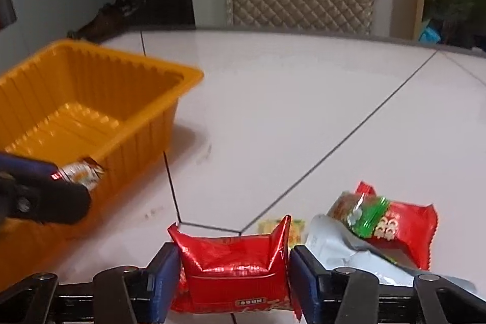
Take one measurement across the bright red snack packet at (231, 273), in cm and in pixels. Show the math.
True span ≈ 3.0 cm
Edge pixels: (230, 236), (234, 313)
Span in the image = √((234 - 230)² + (313 - 236)²) = 77 px
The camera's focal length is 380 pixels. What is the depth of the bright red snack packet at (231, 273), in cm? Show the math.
Depth = focal length × true span / span in the image = 380 × 3.0 / 77 = 14.8 cm
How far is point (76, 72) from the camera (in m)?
0.38
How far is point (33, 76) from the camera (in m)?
0.36
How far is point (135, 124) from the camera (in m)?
0.25
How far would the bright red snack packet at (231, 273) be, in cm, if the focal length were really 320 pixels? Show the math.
Depth = focal length × true span / span in the image = 320 × 3.0 / 77 = 12.5 cm
